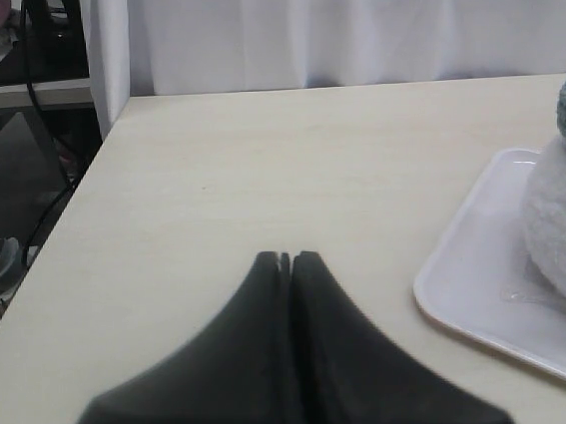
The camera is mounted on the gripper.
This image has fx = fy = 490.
Operator: Guess how far the spot at (519, 77) is from the lens.
A: 65.8cm
B: 135.9cm
C: 280.5cm
Robot: A
Operator: Guess how far the spot at (42, 414) is from the lens.
A: 19.2cm
B: 31.3cm
Robot: B
Operator: Guess how far the spot at (72, 265) is from the lens.
A: 59.6cm
B: 84.7cm
C: 29.5cm
D: 41.9cm
Robot: D
Operator: Guess how far the spot at (252, 134) is from the lens.
A: 15.4cm
B: 29.9cm
C: 112.4cm
D: 58.0cm
Robot: D
Operator: Guess how far the spot at (184, 166) is from the lens.
A: 13.2cm
B: 53.1cm
C: 106.4cm
D: 26.5cm
Robot: B
Operator: Guess how far the spot at (156, 268) is from the lens.
A: 69.2cm
B: 40.7cm
C: 24.0cm
Robot: B
